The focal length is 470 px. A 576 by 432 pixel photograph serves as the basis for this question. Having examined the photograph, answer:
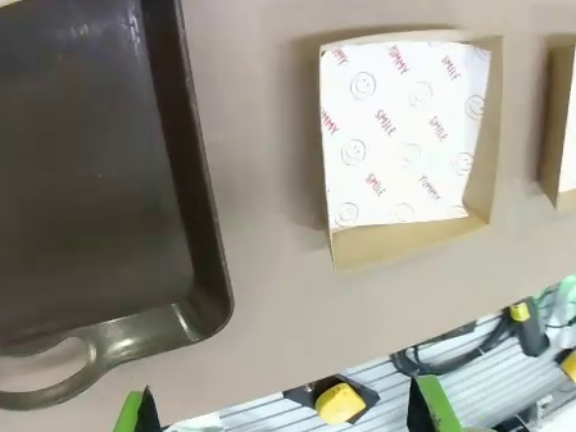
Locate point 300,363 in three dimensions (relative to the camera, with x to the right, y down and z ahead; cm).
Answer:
(1.0, 11.8, 35.9)

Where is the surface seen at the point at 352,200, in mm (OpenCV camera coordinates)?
(43, -11, 310)

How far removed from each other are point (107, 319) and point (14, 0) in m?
0.202

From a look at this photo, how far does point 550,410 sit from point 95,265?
102.6cm

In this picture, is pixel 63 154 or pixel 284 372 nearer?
pixel 63 154

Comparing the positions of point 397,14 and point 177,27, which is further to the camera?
point 397,14

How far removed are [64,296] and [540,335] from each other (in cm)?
71.1

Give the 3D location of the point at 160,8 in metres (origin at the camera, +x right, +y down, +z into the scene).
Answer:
(-0.063, -0.103, 0.208)

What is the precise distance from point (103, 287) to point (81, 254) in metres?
0.027

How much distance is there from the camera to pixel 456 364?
0.683m

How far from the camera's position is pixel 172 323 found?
11.34 inches

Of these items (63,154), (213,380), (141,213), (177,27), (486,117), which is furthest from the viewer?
(213,380)

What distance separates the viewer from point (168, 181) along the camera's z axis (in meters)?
0.261

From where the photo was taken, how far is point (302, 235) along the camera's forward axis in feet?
1.013

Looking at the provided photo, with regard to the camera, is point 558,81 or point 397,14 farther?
point 558,81

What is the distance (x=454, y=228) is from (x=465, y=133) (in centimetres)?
7.0

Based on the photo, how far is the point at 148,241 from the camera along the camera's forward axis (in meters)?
0.271

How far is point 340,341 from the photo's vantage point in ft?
1.192

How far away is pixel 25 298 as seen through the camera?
25.7cm

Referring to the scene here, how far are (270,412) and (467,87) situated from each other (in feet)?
1.514

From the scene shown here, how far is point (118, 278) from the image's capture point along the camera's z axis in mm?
274

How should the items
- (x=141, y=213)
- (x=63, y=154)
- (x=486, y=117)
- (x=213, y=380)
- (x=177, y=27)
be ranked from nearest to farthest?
(x=177, y=27) < (x=63, y=154) < (x=141, y=213) < (x=486, y=117) < (x=213, y=380)

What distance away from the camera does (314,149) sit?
0.286 metres
